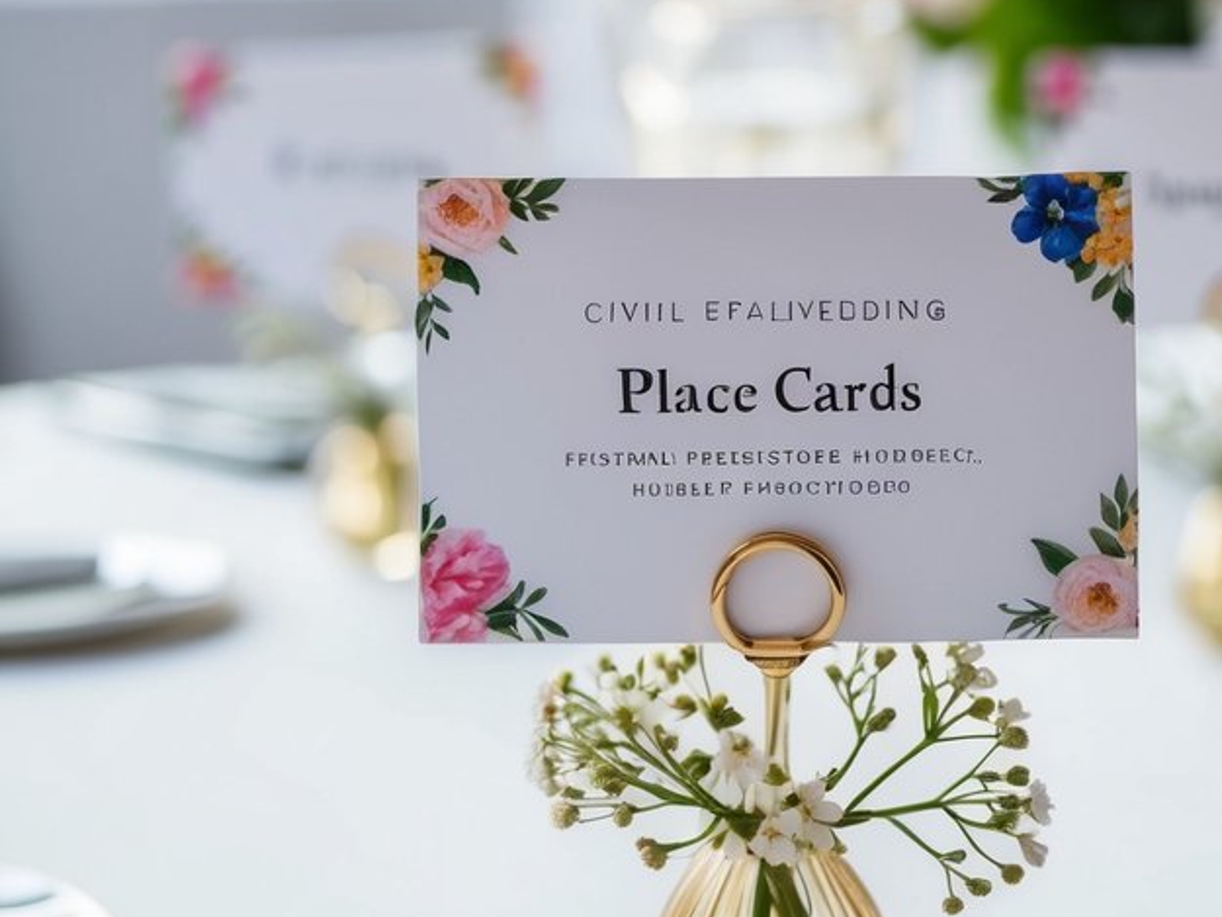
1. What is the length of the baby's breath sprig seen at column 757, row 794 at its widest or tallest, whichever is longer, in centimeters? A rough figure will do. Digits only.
6
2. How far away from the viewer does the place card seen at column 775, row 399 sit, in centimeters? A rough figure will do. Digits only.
47
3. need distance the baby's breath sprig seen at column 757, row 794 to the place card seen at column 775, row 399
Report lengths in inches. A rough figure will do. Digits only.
2
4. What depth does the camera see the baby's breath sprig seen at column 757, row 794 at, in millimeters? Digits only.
456
